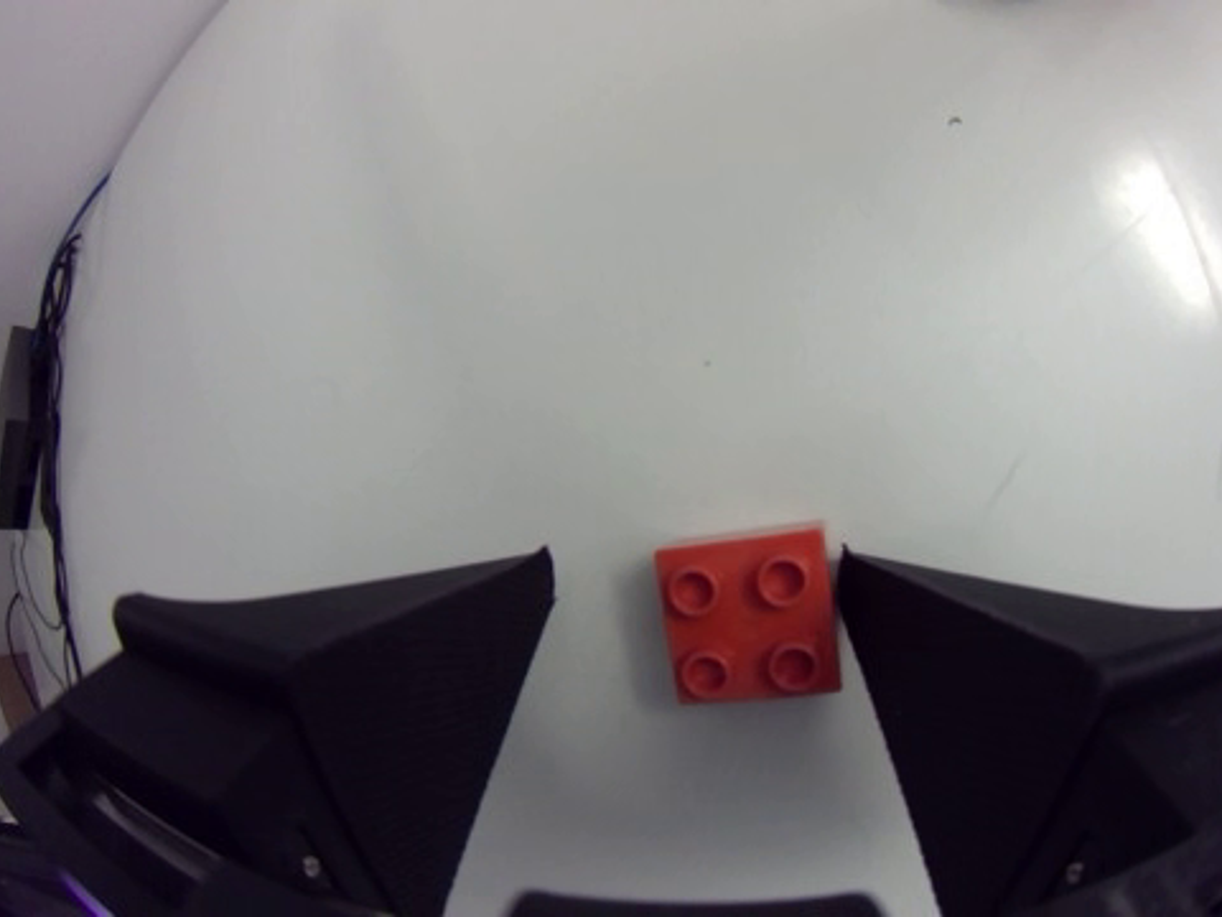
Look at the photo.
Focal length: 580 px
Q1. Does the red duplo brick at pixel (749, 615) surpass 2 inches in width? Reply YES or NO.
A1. NO

